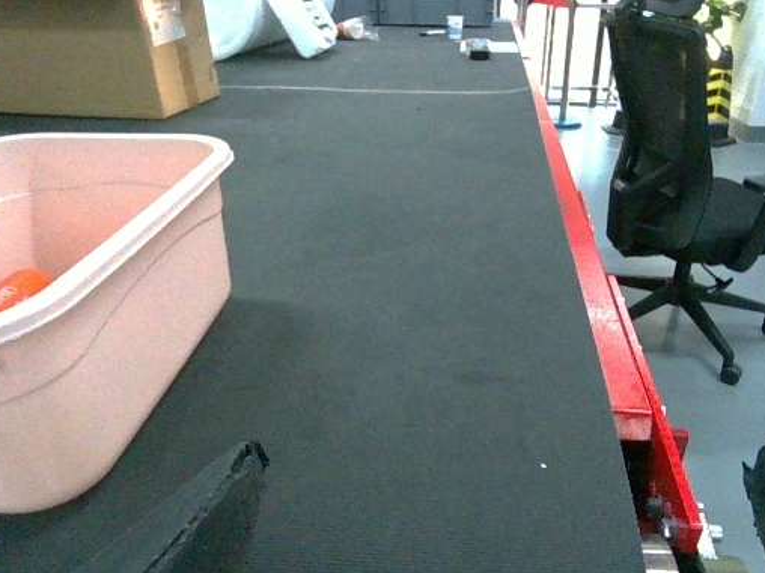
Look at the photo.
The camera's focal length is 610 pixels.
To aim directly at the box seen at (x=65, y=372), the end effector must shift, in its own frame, down.
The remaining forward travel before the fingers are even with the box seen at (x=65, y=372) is 18 centimetres.
